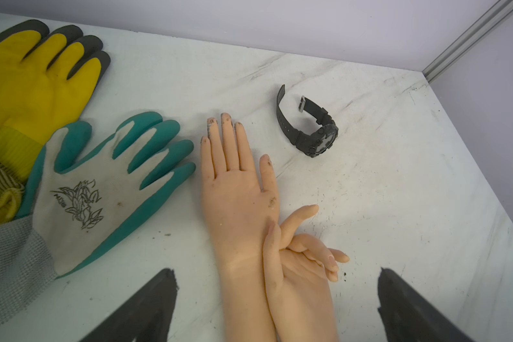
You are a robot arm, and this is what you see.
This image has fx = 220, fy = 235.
1. If someone who confuses left with right were asked to point at the object on the right here, which would they point at, the yellow glove at (24,77) or the teal glove at (109,182)?
the yellow glove
2. Once the picture is rotated 180 degrees, which would have the smaller top-origin y pixel value, the yellow glove at (24,77) or the black watch?
the black watch
3. Viewing this photo upside down, on which side of the black watch does the teal glove at (109,182) appear: left or right?
right
4. If things can only be pushed leftward in the camera's view, which of the yellow glove at (24,77) or the black watch should be pushed to widen the gap between them?
the yellow glove
